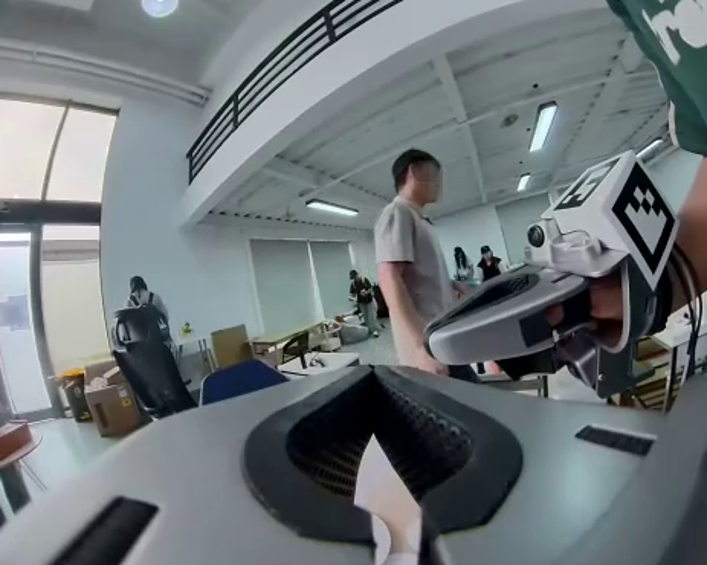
In camera coordinates, pixel (515, 200) has a depth of 3.8 meters.
Checking pixel (281, 248) against pixel (468, 180), the one with less depth is pixel (468, 180).
Pixel (193, 150) and pixel (501, 199) differ in depth, and the closer of them is pixel (193, 150).
